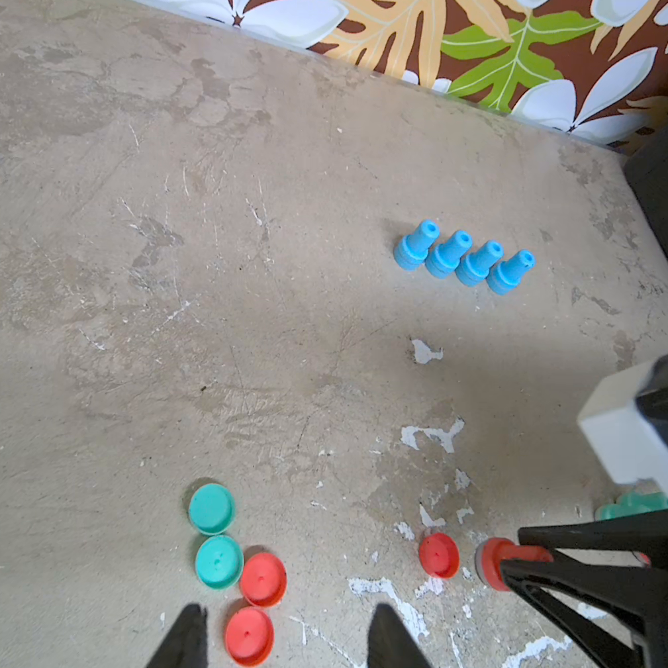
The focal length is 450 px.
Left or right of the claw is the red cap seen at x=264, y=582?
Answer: Left
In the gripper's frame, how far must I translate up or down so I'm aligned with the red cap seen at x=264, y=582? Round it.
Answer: Down by 12 cm
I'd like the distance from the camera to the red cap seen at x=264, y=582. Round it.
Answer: 25 cm
